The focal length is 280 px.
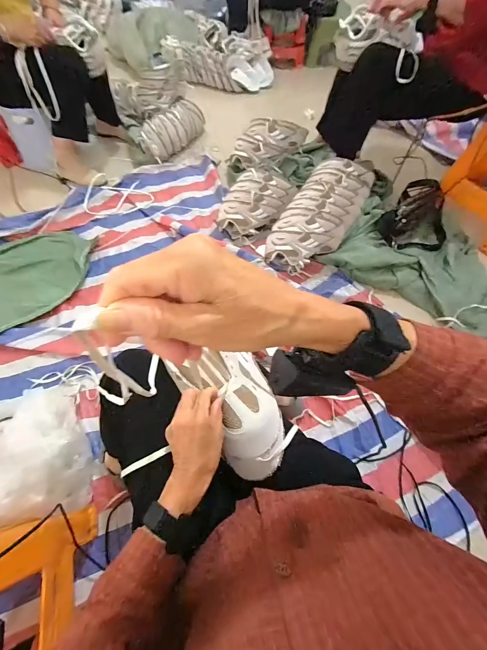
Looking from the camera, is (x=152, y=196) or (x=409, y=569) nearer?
(x=409, y=569)

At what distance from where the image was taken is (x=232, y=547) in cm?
31.8

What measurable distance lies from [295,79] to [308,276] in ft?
4.55

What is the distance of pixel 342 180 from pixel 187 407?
3.287ft

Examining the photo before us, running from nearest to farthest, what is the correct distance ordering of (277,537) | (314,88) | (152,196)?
(277,537) → (152,196) → (314,88)

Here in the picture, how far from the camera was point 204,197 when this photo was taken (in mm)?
1187

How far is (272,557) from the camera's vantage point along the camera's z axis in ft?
0.92

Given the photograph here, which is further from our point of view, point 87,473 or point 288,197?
point 288,197

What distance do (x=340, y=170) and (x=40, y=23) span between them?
1.09 metres

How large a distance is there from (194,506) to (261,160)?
4.120 feet

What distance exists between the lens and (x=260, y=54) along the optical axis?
1.62 meters

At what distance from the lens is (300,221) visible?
2.987ft

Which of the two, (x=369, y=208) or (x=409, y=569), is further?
(x=369, y=208)

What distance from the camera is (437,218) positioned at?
1017mm

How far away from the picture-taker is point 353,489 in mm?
387

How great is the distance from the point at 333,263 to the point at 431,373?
0.86m

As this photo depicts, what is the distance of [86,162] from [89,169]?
105 mm

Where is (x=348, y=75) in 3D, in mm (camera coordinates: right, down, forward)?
(361, -858, 971)

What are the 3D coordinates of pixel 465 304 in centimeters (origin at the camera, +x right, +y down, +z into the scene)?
(70.2, -6.5, 89.1)

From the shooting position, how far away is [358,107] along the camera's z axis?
1.01 meters

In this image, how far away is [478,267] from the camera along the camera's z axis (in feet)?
2.98

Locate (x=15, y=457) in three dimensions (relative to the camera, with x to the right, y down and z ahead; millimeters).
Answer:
(-469, 271, 579)

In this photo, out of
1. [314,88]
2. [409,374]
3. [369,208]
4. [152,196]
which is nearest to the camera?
[409,374]
